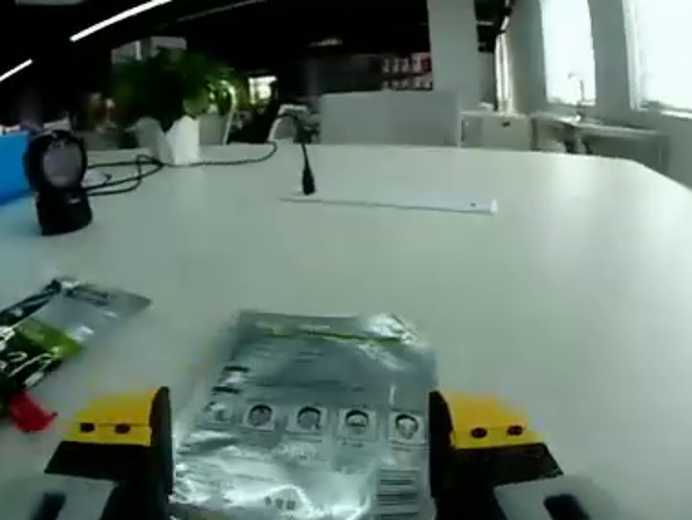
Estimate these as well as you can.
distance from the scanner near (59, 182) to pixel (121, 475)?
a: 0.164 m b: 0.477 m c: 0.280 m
b
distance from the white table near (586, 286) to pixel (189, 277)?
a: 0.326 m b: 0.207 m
a
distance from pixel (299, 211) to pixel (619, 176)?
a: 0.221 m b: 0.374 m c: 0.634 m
c
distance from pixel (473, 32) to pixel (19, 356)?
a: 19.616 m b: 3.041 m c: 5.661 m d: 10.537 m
c
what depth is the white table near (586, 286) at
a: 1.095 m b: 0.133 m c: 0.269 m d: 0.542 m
c
